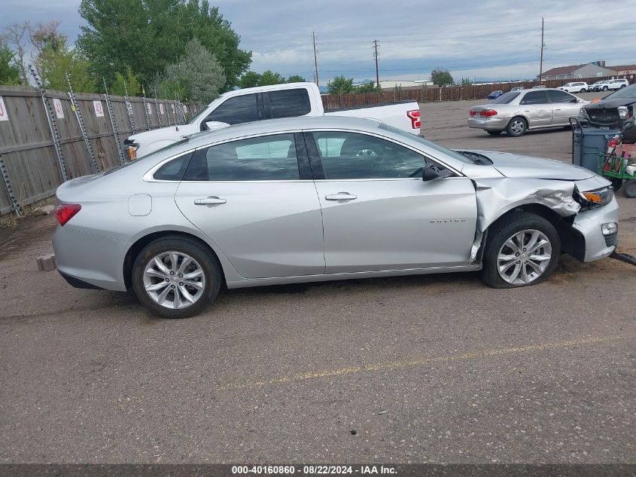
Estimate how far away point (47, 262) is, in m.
6.535
